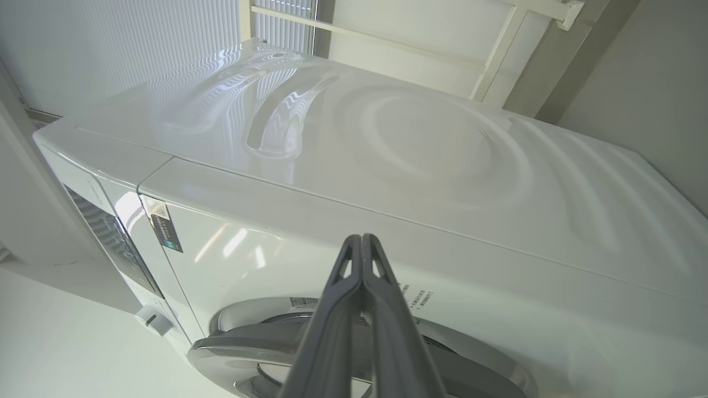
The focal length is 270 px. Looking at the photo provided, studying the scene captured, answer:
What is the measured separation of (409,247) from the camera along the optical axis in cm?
21.5

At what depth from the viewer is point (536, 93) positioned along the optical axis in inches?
30.05

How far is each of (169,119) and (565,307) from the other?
40.3 centimetres

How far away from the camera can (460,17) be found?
2.384 feet

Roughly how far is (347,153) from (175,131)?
6.93 inches

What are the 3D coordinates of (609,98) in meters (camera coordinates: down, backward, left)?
(-0.228, -0.602, -0.596)

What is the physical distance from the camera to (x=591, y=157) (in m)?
0.40

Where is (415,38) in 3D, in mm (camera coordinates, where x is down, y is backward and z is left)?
(-458, -779, -183)

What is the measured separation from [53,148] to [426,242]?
0.34 metres

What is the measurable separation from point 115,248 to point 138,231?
0.08m

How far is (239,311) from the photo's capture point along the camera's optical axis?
304 mm

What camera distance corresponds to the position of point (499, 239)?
0.24 metres

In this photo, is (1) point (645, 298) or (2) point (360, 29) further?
(2) point (360, 29)

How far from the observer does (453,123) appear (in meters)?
0.39

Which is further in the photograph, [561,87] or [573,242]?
[561,87]

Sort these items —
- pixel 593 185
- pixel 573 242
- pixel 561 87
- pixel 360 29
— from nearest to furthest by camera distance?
pixel 573 242
pixel 593 185
pixel 561 87
pixel 360 29

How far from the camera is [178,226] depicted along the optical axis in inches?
9.09

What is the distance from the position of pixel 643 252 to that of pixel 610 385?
13.3 cm

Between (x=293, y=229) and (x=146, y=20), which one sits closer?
(x=293, y=229)

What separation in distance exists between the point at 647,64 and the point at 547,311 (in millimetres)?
677

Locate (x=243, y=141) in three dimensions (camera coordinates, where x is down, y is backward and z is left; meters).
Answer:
(-0.057, -0.280, 0.111)

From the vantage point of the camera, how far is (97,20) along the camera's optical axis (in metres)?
0.92

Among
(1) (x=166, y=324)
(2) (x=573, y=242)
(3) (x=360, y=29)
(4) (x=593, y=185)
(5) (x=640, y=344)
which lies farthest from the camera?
(3) (x=360, y=29)
